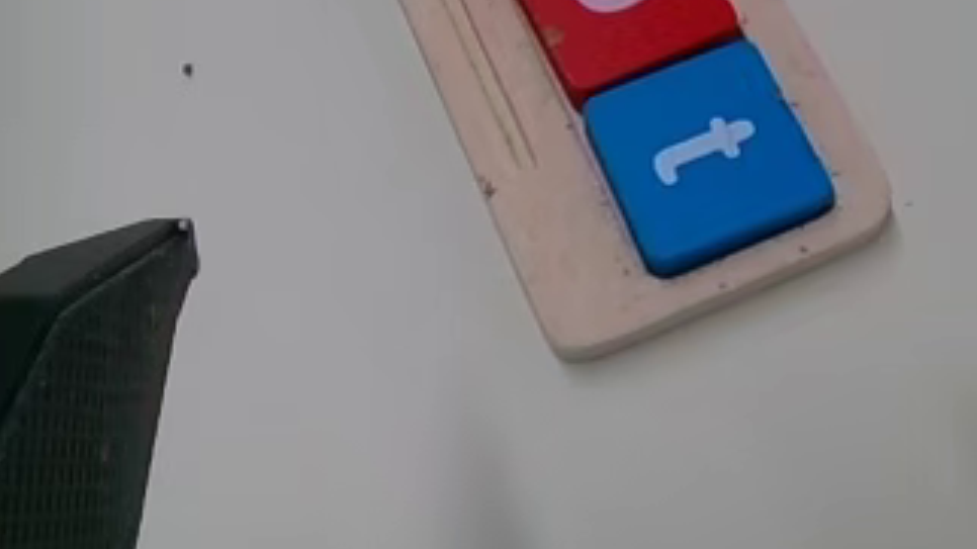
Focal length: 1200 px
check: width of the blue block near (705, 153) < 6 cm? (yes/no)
yes
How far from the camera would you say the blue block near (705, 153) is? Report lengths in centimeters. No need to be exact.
18 cm
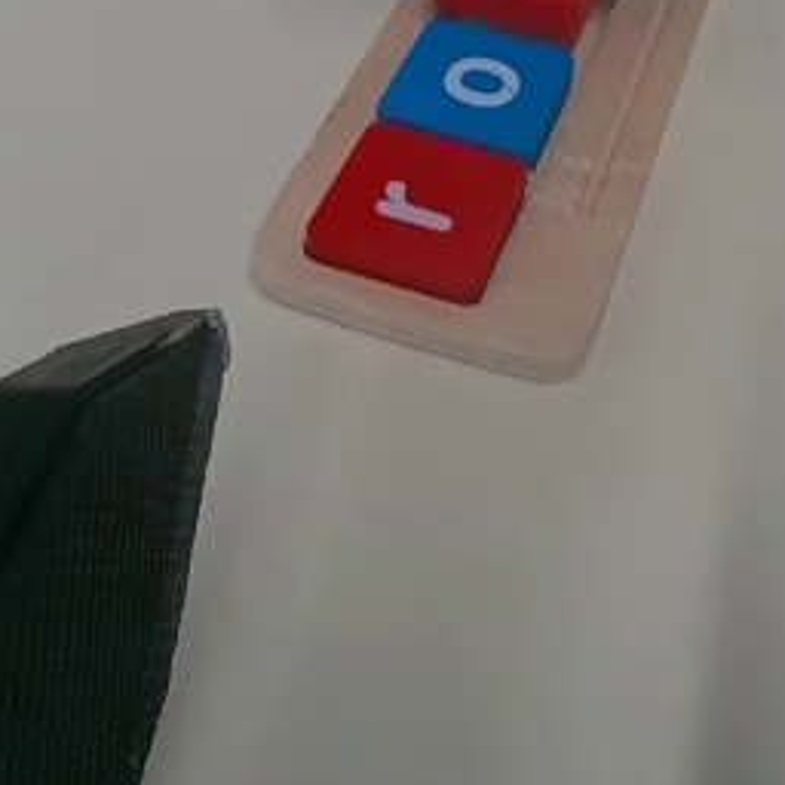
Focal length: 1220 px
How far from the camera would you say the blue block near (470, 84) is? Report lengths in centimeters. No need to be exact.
24 cm
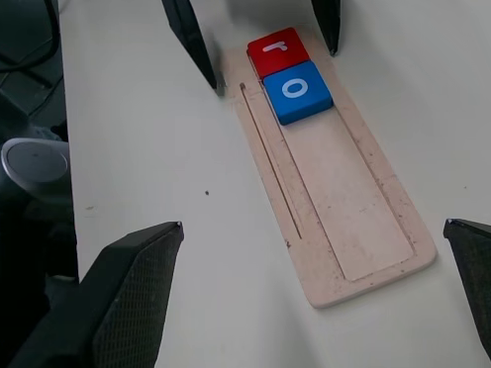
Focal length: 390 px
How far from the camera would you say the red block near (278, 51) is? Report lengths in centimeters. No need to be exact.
23 cm
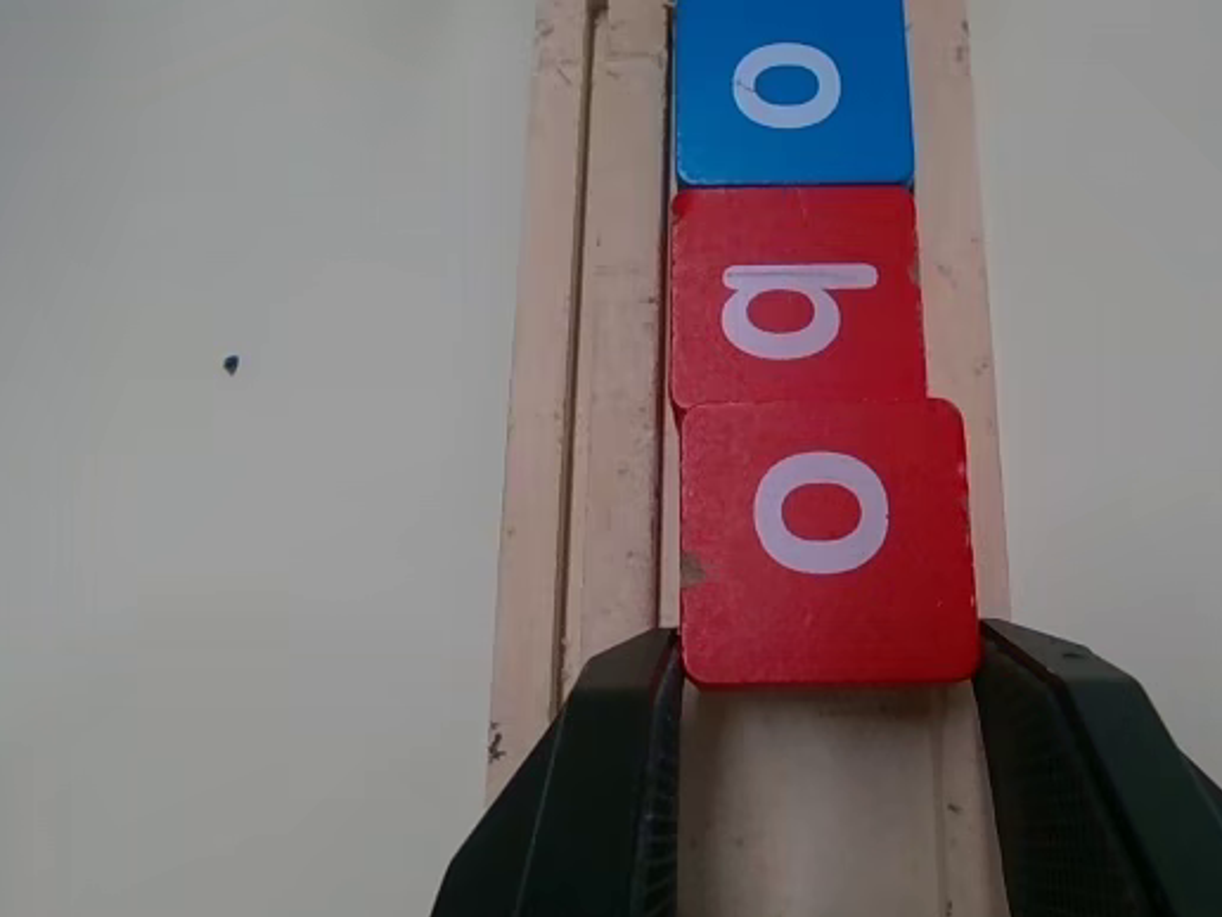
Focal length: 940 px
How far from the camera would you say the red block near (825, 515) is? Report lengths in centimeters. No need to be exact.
9 cm
